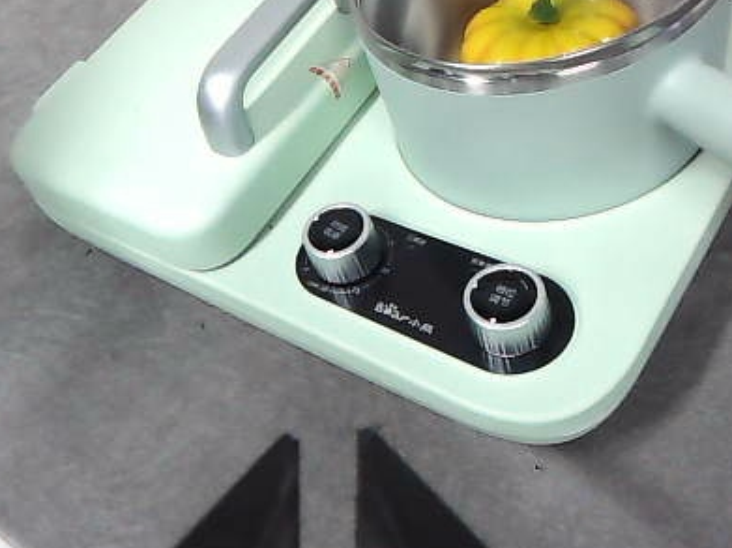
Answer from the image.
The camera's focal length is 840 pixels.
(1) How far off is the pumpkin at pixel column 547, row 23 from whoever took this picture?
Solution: 38.1 centimetres.
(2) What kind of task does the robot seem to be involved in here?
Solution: Handling food in a cooking pot
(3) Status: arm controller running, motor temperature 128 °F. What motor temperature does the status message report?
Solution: The status message reports a motor temperature of 128 °F.
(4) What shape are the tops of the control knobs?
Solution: Round
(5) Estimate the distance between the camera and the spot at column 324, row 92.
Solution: 42.7 centimetres.
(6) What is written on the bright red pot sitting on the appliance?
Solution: The pot on the appliance is pale green, not bright red.
